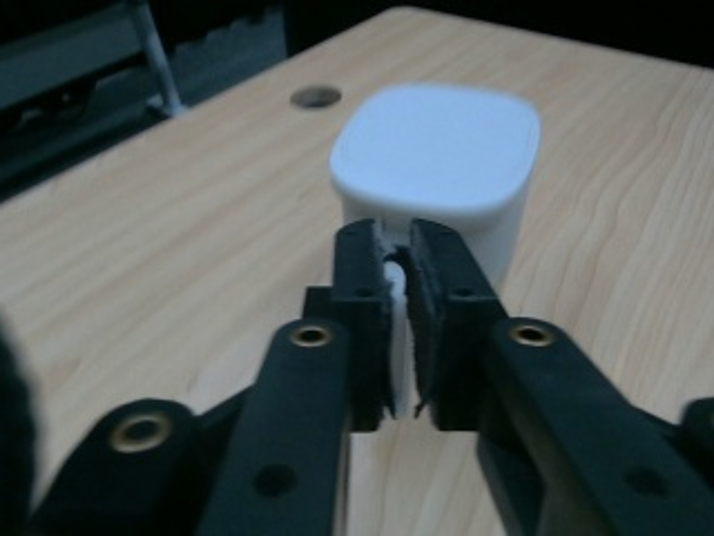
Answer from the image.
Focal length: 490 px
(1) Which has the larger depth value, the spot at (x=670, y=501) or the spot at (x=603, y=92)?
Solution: The spot at (x=603, y=92), by depth.
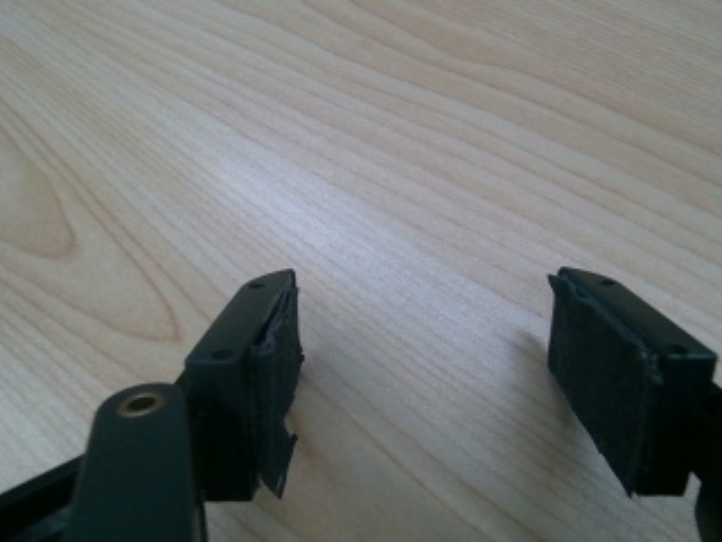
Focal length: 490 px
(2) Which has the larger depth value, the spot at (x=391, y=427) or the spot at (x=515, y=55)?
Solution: The spot at (x=515, y=55), by depth.
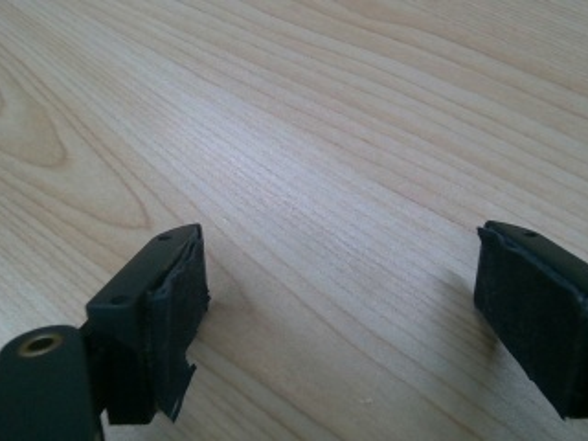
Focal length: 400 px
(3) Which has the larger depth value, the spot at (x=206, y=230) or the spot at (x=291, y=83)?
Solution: The spot at (x=291, y=83), by depth.
